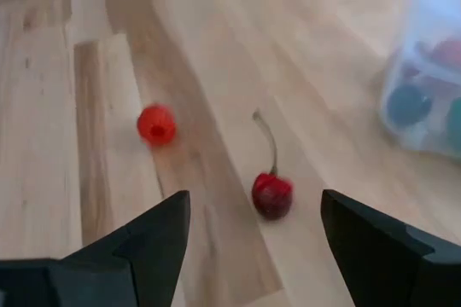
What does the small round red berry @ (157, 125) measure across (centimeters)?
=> That'd be about 2.1 cm.
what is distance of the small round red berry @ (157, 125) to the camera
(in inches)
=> It's 6.3 in away.
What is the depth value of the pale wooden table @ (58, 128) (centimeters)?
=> I'd say 18.3 cm.
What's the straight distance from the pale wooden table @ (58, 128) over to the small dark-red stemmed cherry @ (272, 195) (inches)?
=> Roughly 5.8 in.
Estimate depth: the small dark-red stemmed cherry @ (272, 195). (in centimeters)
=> Its depth is about 13.6 cm.
